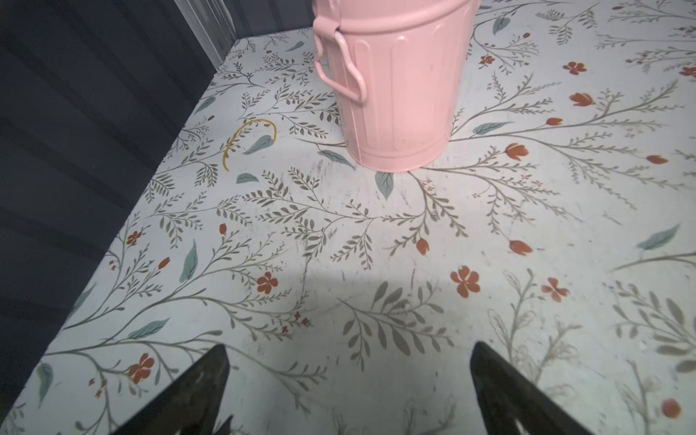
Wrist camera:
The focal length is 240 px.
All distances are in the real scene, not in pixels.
Prompt: How long would a straight line from the point at (430, 281) to the point at (202, 285) be?
Response: Approx. 15.8 cm

Prompt: Could you estimate how far the point at (502, 326) is from the camera?
Response: Approx. 13.1 cm

Prompt: Could you check which is nearer to the camera, the point at (62, 277) or the point at (616, 304)?
Response: The point at (616, 304)

Prompt: Check whether the point at (186, 387) lies at a greater depth than the point at (430, 281). True or false?
Response: False

Prompt: Where along the depth axis is the point at (202, 285), counting from the camera?
Response: Approx. 17.6 cm

Prompt: What's the distance from my viewpoint to the point at (274, 210)?
Response: Approx. 19.8 cm

Prompt: What is the distance between the point at (62, 277) and the point at (616, 304), measured point to point?
Response: Approx. 41.1 cm

